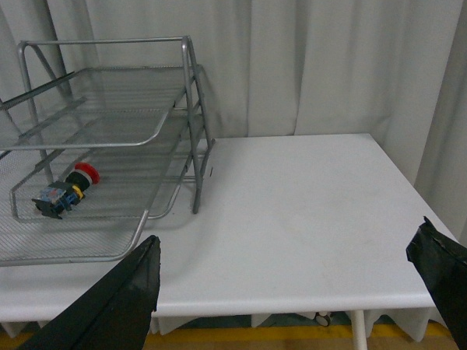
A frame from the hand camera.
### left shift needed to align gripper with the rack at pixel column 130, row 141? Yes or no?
yes

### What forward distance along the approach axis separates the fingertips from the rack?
27.8 centimetres

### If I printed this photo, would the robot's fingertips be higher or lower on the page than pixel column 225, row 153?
lower

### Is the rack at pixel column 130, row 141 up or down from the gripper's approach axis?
down

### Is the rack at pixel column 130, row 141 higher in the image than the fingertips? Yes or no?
yes

